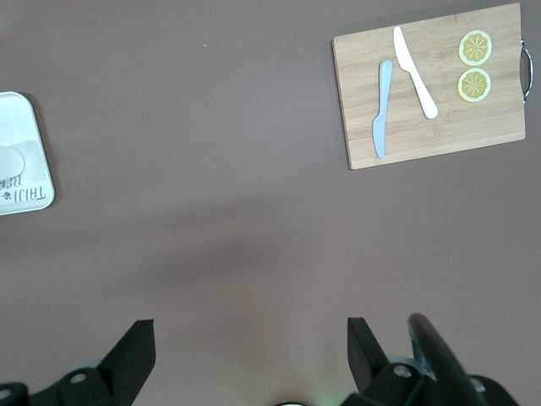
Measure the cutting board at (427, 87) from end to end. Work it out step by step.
Actual size ≈ 32.7 cm
Endpoints: (340, 103), (519, 71)
Size in pixels = √((519 − 340)² + (103 − 71)²) = 182 px
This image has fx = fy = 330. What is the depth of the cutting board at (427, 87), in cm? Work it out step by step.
Distance = focal length × actual size / size in pixels = 330 × 32.7 / 182 = 59.3 cm
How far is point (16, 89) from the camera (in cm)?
59.9
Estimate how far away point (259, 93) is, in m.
0.602
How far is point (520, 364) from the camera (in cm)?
69.1
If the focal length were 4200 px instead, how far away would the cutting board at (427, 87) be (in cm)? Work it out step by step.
Distance = focal length × actual size / size in pixels = 4200 × 32.7 / 182 = 754.6 cm
